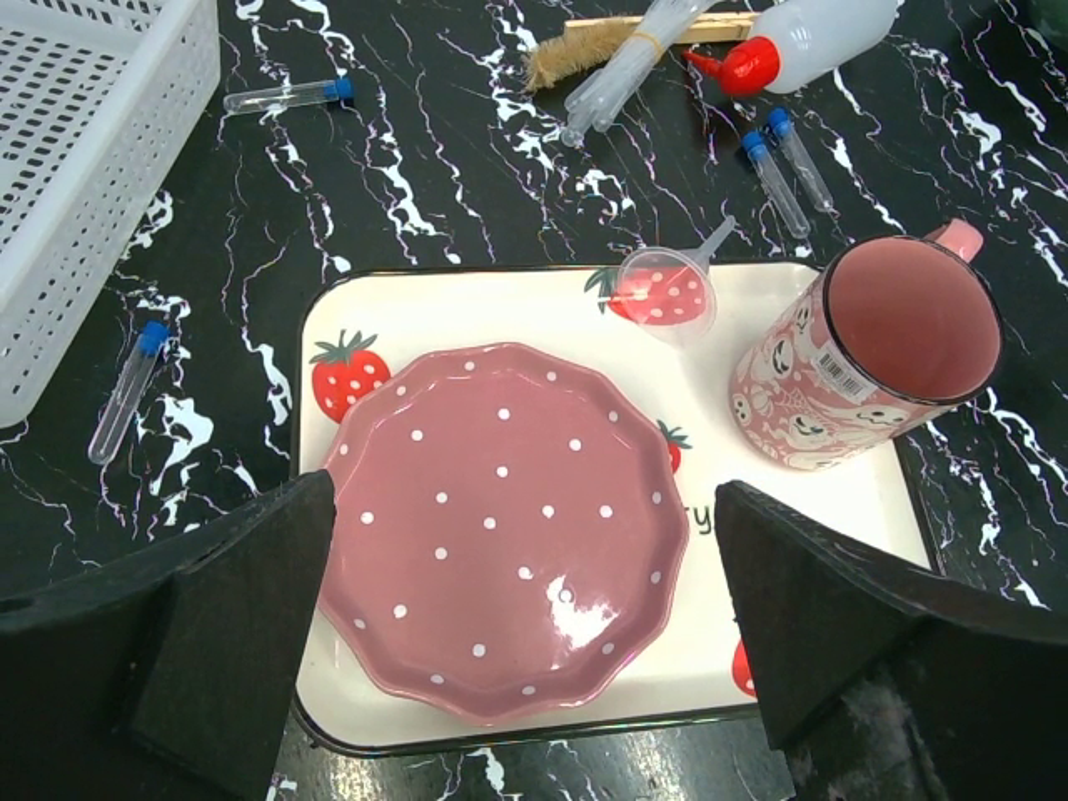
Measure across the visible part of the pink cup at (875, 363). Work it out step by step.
Physical size ≈ 8.4 cm
Opposite edges: (829, 265), (907, 430)
Size in pixels = sqrt((907 - 829)^2 + (430 - 265)^2) = 183 px
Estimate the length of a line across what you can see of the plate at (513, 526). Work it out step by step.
Physical size ≈ 19.5 cm
Opposite edges: (498, 720), (513, 344)
Size in pixels = sqrt((513 - 498)^2 + (720 - 344)^2) = 376 px
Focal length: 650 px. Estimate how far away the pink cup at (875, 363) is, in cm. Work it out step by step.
Distance = focal length * physical size / size in pixels = 650 * 8.4 / 183 = 29.8 cm
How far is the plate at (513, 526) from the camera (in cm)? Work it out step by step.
Distance = focal length * physical size / size in pixels = 650 * 19.5 / 376 = 33.7 cm
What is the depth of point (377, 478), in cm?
34.9
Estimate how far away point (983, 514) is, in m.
0.389
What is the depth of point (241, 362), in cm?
38.1
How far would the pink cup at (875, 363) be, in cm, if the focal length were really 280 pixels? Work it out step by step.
Distance = focal length * physical size / size in pixels = 280 * 8.4 / 183 = 12.9 cm
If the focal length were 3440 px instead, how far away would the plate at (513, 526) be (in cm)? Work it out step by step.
Distance = focal length * physical size / size in pixels = 3440 * 19.5 / 376 = 178.4 cm
